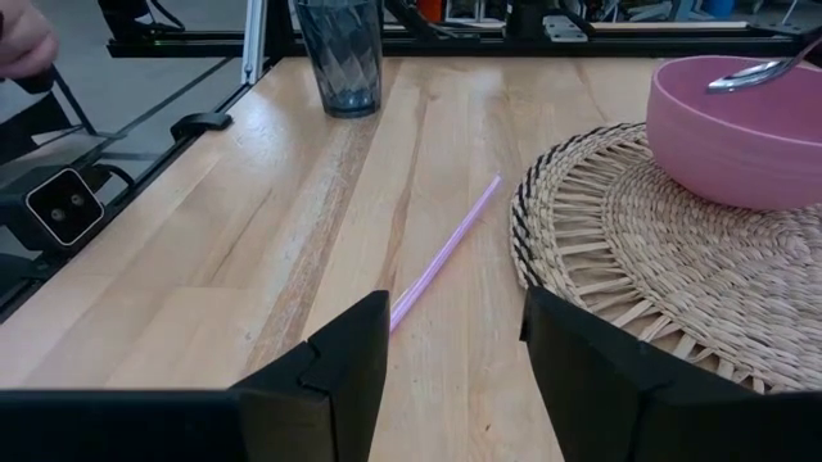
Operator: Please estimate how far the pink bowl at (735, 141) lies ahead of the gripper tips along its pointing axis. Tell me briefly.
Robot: Still 156 mm.
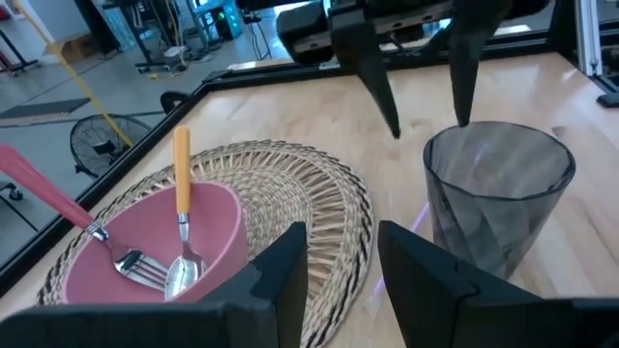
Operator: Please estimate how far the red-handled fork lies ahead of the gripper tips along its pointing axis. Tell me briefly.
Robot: Still 154 mm.
